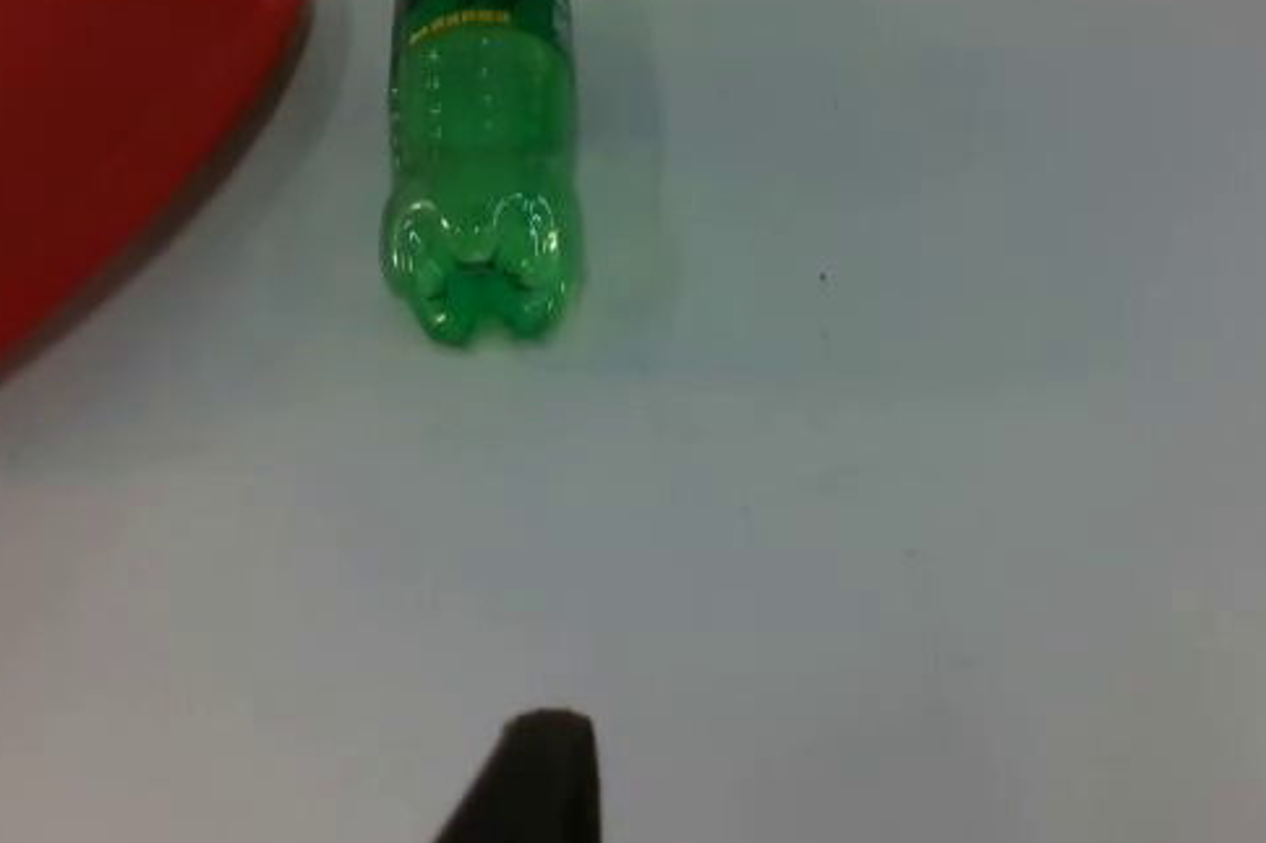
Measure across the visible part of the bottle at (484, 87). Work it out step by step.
Physical size ~ 6.0 cm
Opposite edges: (390, 87), (572, 87)
Size in the image = 572 - 390 = 182 px
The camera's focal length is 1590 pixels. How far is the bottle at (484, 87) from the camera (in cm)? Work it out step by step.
Distance = focal length * physical size / size in the image = 1590 * 6.0 / 182 = 52.4 cm
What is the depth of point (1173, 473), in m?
0.48
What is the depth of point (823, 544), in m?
0.46
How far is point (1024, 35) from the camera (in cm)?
61.6
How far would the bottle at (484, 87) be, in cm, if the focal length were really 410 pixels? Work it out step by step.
Distance = focal length * physical size / size in the image = 410 * 6.0 / 182 = 13.5 cm
